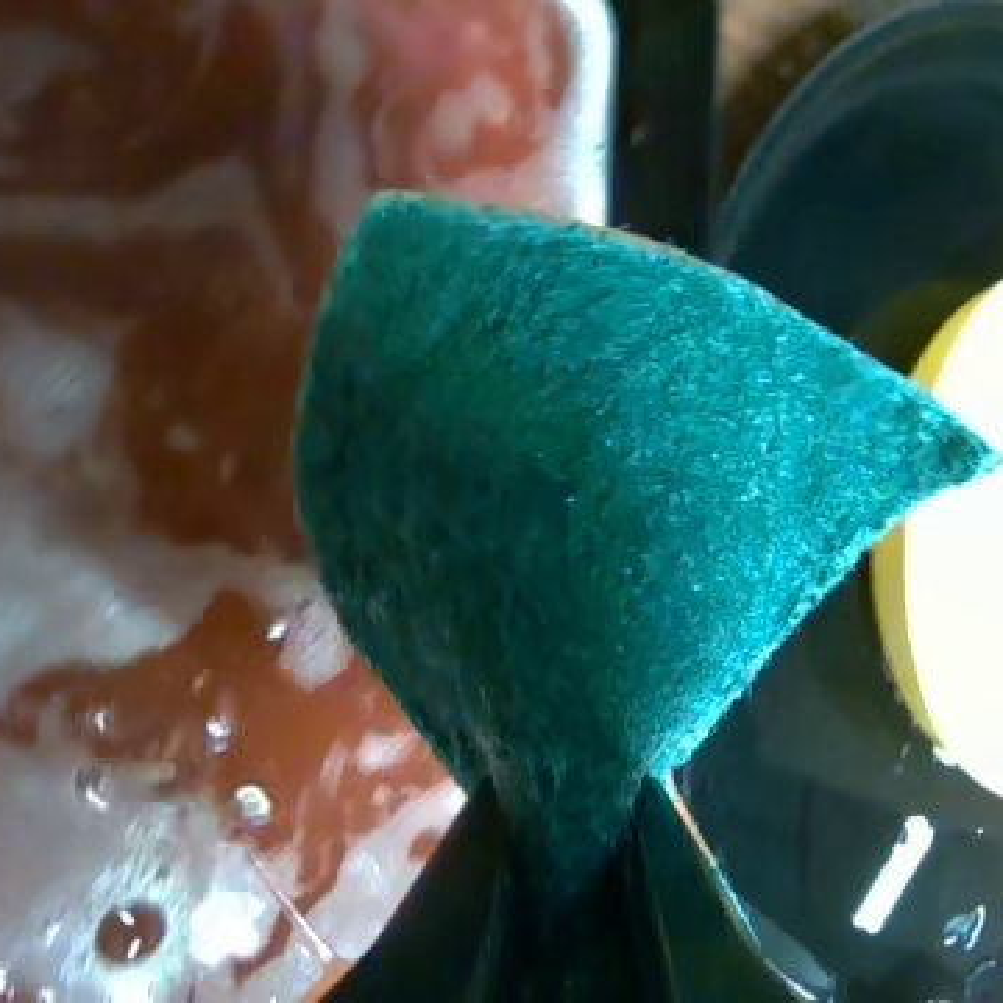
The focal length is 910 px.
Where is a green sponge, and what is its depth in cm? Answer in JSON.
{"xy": [611, 461], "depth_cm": 8.4}
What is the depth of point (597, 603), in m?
0.082
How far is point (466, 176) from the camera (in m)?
0.190
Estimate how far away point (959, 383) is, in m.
0.294
